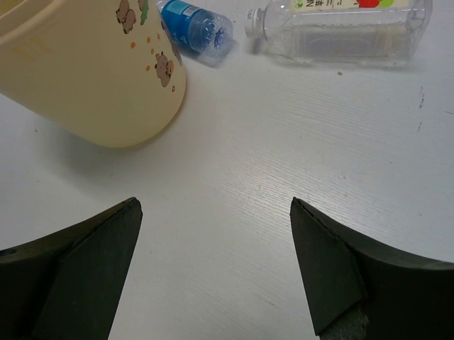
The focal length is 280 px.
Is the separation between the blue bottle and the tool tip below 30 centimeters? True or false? false
